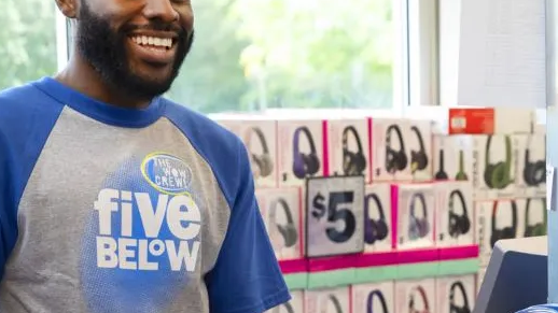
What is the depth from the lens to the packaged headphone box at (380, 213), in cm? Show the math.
Edge pixels: (378, 183), (378, 252)
Actual size across the view ≈ 26.5 cm
Apparent size = 252 - 183 = 69 px
Focal length ≈ 1370 px
Distance = focal length * actual size / apparent size = 1370 * 26.5 / 69 = 526.2 cm
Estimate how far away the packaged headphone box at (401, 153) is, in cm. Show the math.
Edge pixels: (399, 117), (399, 182)
Actual size across the view ≈ 25.4 cm
Apparent size = 182 - 117 = 65 px
Distance = focal length * actual size / apparent size = 1370 * 25.4 / 65 = 535.4 cm
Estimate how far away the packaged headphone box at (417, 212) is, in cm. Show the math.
Edge pixels: (414, 183), (414, 249)
Actual size across the view ≈ 25.7 cm
Apparent size = 249 - 183 = 66 px
Distance = focal length * actual size / apparent size = 1370 * 25.7 / 66 = 533.5 cm
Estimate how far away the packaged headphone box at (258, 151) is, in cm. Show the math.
Edge pixels: (257, 116), (257, 187)
Actual size across the view ≈ 25.2 cm
Apparent size = 187 - 116 = 71 px
Distance = focal length * actual size / apparent size = 1370 * 25.2 / 71 = 486.3 cm
